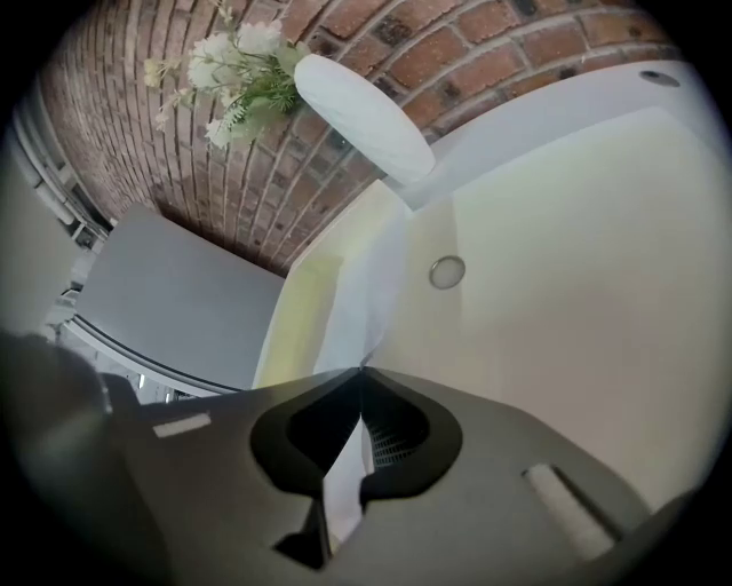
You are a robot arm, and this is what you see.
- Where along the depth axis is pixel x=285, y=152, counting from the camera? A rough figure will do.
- That's 28 cm.
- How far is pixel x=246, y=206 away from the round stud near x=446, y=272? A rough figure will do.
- That's roughly 59 cm.
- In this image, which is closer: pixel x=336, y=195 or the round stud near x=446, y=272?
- Pretty sure it's the round stud near x=446, y=272.
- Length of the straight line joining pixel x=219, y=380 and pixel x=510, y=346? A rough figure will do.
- About 79 cm apart.
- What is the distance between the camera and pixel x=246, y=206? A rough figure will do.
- That's 45 cm.
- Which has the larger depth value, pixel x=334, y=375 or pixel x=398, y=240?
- Pixel x=398, y=240 sits farther back.
